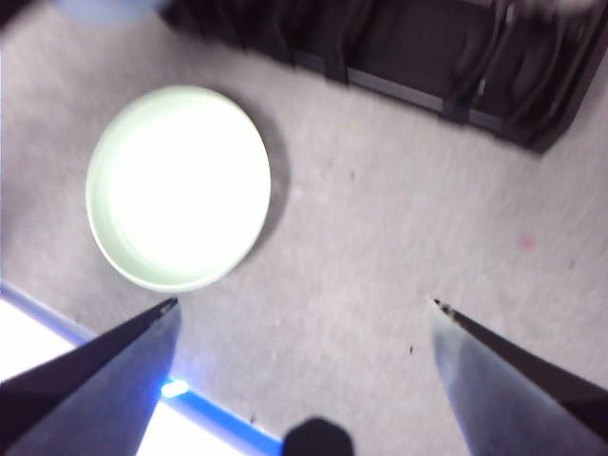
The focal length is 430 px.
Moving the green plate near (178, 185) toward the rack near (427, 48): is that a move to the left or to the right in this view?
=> right
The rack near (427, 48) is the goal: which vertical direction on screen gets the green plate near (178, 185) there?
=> up
